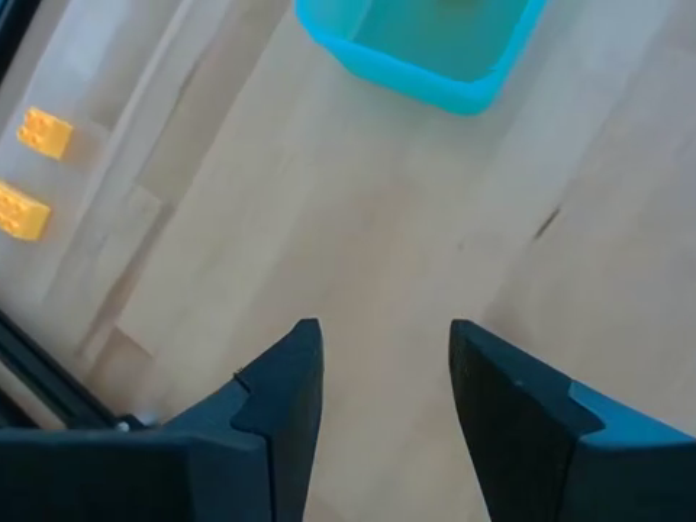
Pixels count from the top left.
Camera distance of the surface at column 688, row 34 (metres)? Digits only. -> 0.27
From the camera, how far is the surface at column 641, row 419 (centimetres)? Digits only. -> 6
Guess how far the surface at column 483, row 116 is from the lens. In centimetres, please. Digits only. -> 30
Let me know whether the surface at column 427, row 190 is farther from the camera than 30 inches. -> no
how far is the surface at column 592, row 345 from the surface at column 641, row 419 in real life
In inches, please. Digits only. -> 9
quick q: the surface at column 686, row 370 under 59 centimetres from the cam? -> yes
